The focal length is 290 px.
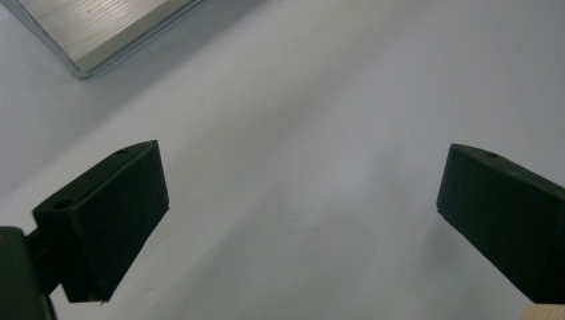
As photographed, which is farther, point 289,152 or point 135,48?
point 135,48

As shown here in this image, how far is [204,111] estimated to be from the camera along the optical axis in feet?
0.537

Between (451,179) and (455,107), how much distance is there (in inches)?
2.96

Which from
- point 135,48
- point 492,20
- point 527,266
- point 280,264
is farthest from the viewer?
point 135,48

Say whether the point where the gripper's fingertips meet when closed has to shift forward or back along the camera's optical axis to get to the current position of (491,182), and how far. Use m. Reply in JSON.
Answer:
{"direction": "back", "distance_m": 0.038}

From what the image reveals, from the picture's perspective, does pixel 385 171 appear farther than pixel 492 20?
No

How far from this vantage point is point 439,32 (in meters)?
0.171

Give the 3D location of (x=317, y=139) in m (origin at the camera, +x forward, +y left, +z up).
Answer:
(0.147, -0.019, 0.010)

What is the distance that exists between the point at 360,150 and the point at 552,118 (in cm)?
9.2

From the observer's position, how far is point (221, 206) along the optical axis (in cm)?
13.5

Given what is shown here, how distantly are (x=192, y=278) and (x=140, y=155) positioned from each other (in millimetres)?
64

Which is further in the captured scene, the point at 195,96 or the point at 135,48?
the point at 135,48

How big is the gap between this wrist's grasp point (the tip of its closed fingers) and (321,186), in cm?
2.4

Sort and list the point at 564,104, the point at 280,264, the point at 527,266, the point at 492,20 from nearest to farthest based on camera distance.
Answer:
the point at 527,266 < the point at 280,264 < the point at 564,104 < the point at 492,20

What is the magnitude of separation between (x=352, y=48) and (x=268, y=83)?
5.5 cm

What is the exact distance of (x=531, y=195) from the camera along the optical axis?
64 millimetres

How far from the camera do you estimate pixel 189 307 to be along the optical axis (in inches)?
4.54

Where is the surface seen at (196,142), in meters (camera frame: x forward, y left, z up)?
(0.154, 0.045, 0.009)

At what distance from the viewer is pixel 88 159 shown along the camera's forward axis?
157mm

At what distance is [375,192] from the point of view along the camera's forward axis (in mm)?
130

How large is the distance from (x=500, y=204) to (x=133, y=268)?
136 mm

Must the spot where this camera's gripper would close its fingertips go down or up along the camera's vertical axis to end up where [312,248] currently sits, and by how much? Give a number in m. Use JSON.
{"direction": "down", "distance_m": 0.031}

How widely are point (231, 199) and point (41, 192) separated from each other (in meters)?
0.103

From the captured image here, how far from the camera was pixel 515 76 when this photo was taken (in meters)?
0.151

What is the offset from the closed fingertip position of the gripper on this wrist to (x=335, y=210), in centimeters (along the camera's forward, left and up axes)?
(1.6, -1.3, -1.6)

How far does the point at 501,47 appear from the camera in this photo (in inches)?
6.33

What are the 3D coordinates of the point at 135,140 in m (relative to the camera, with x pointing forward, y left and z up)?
(0.159, 0.081, 0.010)
